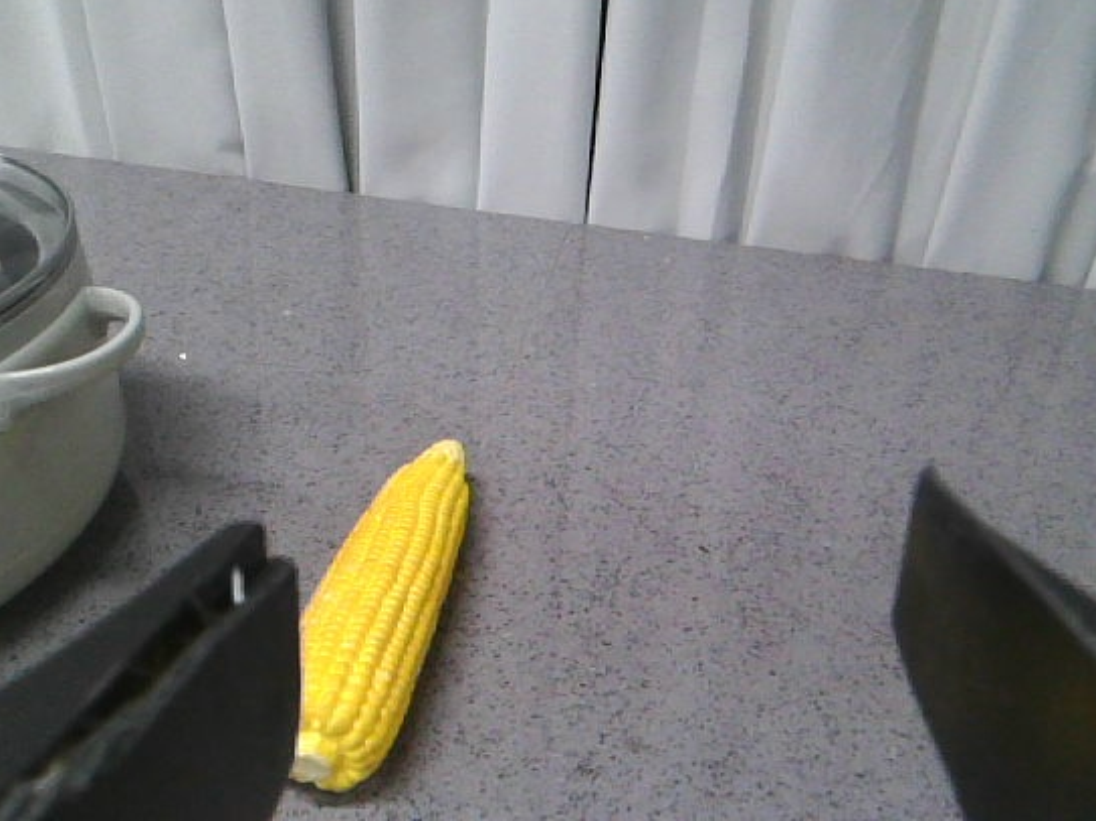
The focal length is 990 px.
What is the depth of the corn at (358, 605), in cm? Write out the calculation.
Physical size ≈ 4.7 cm
Edge pixels: (316, 591), (433, 630)
Size in pixels = √((433 − 316)² + (630 − 591)²) = 123 px
Distance = focal length × physical size ÷ size in pixels = 990 × 4.7 ÷ 123 = 37.8 cm
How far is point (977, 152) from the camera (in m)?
0.720
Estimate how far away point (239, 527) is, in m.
0.110
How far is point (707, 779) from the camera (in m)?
0.375
